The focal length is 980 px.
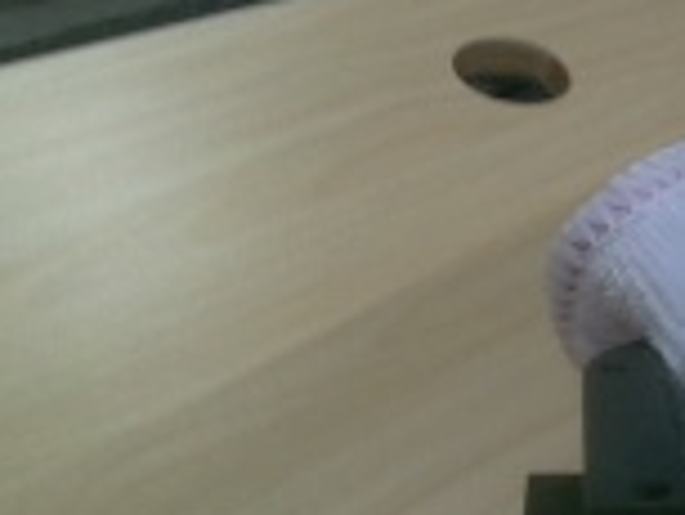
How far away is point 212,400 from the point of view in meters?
0.277

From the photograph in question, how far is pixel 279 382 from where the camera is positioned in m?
0.282

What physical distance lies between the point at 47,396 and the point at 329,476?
77 millimetres

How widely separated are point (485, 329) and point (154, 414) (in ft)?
0.320

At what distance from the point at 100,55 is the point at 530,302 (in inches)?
7.42

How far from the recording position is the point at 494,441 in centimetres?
26.8

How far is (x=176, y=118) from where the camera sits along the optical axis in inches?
14.58

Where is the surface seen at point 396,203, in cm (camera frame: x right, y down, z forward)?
(2.0, -1.8, 34.2)

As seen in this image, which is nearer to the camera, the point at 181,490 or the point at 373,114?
the point at 181,490

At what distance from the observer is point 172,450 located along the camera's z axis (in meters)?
0.265

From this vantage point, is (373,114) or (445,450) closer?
(445,450)

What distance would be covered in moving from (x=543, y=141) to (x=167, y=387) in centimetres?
17.4

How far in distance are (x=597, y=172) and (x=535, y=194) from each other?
31 millimetres

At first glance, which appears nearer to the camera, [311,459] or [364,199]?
[311,459]

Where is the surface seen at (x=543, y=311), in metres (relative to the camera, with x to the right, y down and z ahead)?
(0.064, 0.017, 0.307)

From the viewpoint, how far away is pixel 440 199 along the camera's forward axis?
0.345 m

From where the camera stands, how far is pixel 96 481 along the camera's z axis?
0.844ft

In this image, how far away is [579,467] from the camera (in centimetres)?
26.1

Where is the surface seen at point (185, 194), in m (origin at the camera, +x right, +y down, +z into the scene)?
(-0.048, -0.019, 0.340)

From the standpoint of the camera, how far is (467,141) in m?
0.372

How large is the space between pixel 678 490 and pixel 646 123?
1.111 ft
